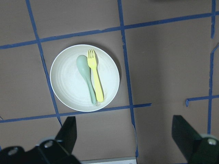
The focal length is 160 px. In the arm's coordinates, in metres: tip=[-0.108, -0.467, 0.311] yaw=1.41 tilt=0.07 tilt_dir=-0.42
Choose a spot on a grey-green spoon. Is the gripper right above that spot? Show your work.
Grey-green spoon: pixel (86, 77)
Where the gripper would land: (120, 65)
Error right in the image ≈ -0.100 m
Error up in the image ≈ -0.029 m
Image right, in the arm's axes = (cos(yaw), sin(yaw)) = (cos(1.41), sin(1.41)) = (0.160, 0.987)
Image up, in the arm's axes = (-sin(yaw), cos(yaw)) = (-0.987, 0.160)
Move = error right × image right + error up × image up = -0.100 × (0.160, 0.987) + (-0.029) × (-0.987, 0.160) = (0.013, -0.103) m
Goal = tip + move = (-0.108, -0.467) + (0.013, -0.103) = (-0.095, -0.570) m
Distance to move = √(0.013² + (-0.103)²) = 0.104 m
Lined up (within 0.02 m)? 0.104 ≥ 0.02, so no
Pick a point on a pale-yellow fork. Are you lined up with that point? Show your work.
Pale-yellow fork: pixel (95, 80)
Where the gripper would land: (120, 65)
Error right in the image ≈ -0.073 m
Error up in the image ≈ -0.040 m
Image right, in the arm's axes = (cos(yaw), sin(yaw)) = (cos(1.41), sin(1.41)) = (0.160, 0.987)
Image up, in the arm's axes = (-sin(yaw), cos(yaw)) = (-0.987, 0.160)
Move = error right × image right + error up × image up = -0.073 × (0.160, 0.987) + (-0.040) × (-0.987, 0.160) = (0.028, -0.078) m
Goal = tip + move = (-0.108, -0.467) + (0.028, -0.078) = (-0.080, -0.545) m
Distance to move = √(0.028² + (-0.078)²) = 0.083 m
Lined up (within 0.02 m)? 0.083 ≥ 0.02, so no
